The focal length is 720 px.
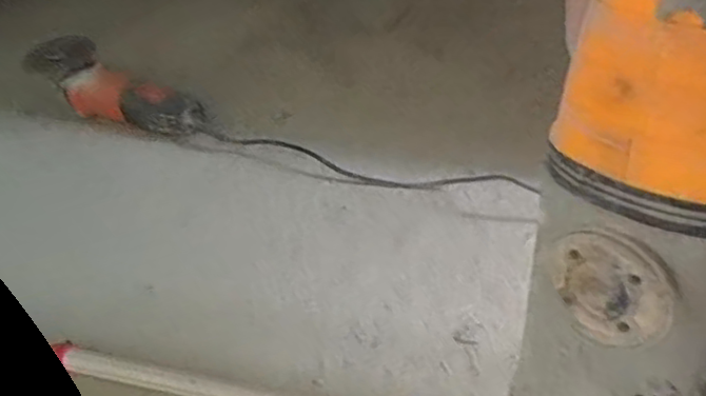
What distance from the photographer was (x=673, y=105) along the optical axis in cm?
19.3

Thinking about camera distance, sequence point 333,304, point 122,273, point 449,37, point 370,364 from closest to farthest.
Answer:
point 370,364 → point 333,304 → point 122,273 → point 449,37

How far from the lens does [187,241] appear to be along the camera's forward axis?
80.1cm

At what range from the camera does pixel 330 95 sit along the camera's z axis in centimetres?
102.0

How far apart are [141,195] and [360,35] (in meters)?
0.495

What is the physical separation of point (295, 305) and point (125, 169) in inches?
14.20

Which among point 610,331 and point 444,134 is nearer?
point 610,331

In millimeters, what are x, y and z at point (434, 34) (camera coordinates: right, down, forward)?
(142, -285, 1247)

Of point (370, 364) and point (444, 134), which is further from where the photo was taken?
point (444, 134)

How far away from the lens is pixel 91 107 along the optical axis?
1009mm

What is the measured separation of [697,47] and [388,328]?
515 mm

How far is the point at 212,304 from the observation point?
0.712 meters

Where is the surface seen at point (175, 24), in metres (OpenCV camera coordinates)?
(-0.300, -0.293, 1.211)

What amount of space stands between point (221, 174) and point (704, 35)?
0.751m

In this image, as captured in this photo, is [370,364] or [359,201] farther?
[359,201]

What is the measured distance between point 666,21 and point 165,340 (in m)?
0.576

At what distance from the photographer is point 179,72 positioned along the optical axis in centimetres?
123.5

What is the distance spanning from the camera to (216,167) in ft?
2.959

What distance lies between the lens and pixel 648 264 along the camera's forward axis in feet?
0.721

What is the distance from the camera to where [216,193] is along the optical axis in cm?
86.2

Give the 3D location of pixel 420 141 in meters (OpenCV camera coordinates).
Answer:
(0.090, -0.075, 0.947)

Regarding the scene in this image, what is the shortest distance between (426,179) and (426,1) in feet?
1.703

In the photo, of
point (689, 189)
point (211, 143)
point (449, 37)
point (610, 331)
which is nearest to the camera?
point (689, 189)
